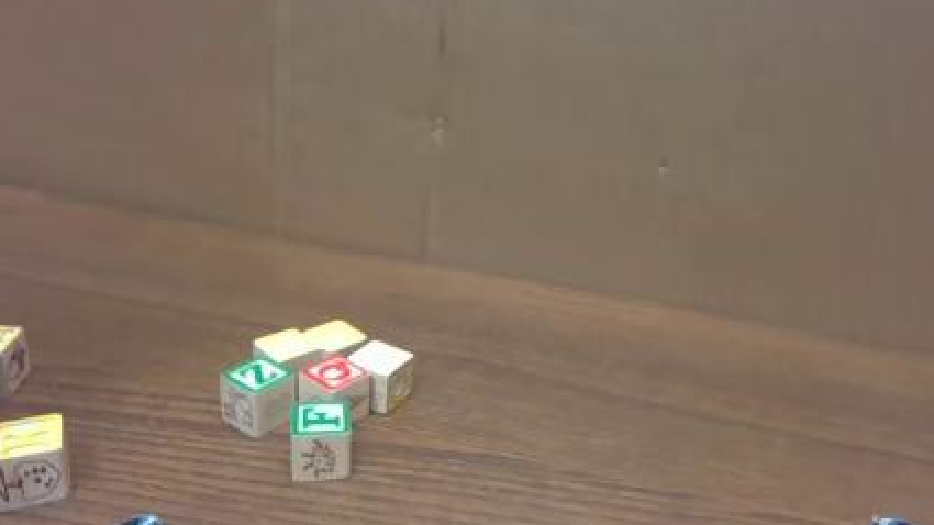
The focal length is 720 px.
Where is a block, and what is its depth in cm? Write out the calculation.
Position in the image: (27, 453)
Opposite edges: (20, 421), (34, 503)
Size in the image = sqrt((34 - 20)^2 + (503 - 421)^2) = 83 px
Real size ≈ 4.0 cm
Depth = focal length * real size / size in the image = 720 * 4.0 / 83 = 34.7 cm
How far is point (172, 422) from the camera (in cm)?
40.8
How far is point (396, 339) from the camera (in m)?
0.530
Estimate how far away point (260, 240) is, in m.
0.668
